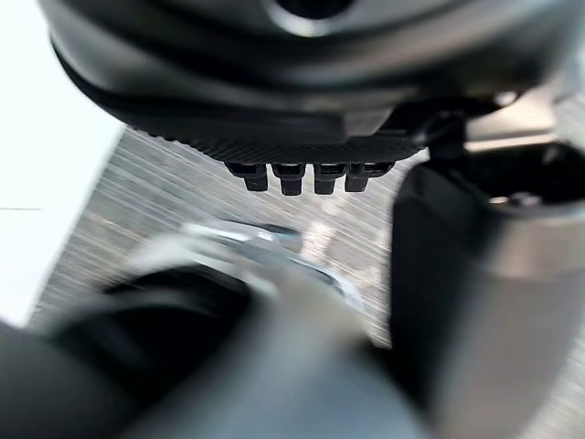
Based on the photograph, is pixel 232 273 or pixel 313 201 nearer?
pixel 232 273

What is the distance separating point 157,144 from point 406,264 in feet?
2.363

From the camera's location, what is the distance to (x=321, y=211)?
2.198ft

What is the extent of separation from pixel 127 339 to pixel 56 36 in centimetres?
6.0

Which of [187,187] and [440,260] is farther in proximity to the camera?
[187,187]

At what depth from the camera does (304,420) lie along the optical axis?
6.1cm

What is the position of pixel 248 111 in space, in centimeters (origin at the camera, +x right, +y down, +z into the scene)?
(-1.0, -2.2, 4.8)

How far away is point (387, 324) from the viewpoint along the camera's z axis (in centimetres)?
6.7

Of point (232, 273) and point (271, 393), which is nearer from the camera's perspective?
point (271, 393)

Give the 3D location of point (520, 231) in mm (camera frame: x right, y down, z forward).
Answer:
(30, 0, 38)

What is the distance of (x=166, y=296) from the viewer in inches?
3.69

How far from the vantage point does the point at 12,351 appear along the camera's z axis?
0.155 feet

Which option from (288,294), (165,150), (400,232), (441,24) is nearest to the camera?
(441,24)

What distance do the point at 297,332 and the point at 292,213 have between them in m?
0.591

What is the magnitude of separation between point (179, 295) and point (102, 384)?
0.146 feet

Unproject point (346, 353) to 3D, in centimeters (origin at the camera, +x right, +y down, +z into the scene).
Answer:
(1.1, 3.1, 7.2)

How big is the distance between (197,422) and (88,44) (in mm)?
79

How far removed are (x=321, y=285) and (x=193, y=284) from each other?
48 mm

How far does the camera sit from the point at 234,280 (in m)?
0.101

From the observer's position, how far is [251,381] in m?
0.069

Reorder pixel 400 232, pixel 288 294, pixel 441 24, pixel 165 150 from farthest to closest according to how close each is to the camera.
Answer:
1. pixel 165 150
2. pixel 288 294
3. pixel 400 232
4. pixel 441 24

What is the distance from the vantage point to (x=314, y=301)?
0.307ft

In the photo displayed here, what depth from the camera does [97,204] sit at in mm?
648
